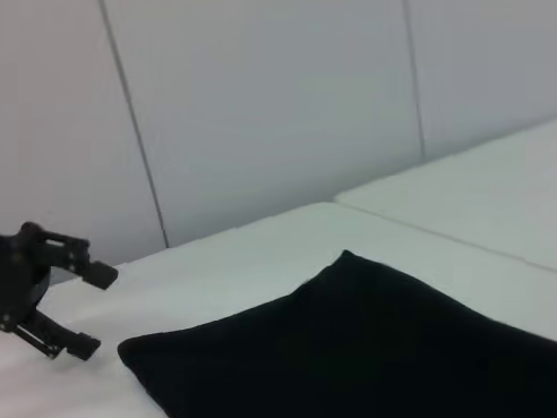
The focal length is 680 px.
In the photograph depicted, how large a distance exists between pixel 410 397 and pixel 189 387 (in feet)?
0.514

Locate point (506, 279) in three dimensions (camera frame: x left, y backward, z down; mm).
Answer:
(-190, -563, 59)

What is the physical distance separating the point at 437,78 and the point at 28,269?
2.171 feet

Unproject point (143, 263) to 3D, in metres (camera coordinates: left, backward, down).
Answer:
(0.155, -0.798, 0.063)

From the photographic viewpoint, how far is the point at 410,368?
0.452 m

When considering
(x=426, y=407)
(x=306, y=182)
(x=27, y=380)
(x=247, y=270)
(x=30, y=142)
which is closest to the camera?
(x=426, y=407)

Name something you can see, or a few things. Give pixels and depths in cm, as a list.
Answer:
- shirt [422, 400]: 41.5 cm
- pale panelled wall [263, 83]: 89.6 cm

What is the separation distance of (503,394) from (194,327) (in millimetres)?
266

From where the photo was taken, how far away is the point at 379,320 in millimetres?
526

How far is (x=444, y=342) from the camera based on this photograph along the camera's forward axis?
47.7 centimetres

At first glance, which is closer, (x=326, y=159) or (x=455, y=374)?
(x=455, y=374)

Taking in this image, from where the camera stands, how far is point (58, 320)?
0.682 m

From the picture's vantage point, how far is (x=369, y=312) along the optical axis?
54.1 cm

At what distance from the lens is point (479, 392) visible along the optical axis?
41.1 cm

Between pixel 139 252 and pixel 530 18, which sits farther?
pixel 530 18

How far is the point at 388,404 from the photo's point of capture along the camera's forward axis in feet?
1.367

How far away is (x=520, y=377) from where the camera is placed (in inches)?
16.47

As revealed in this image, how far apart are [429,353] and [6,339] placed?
16.04 inches
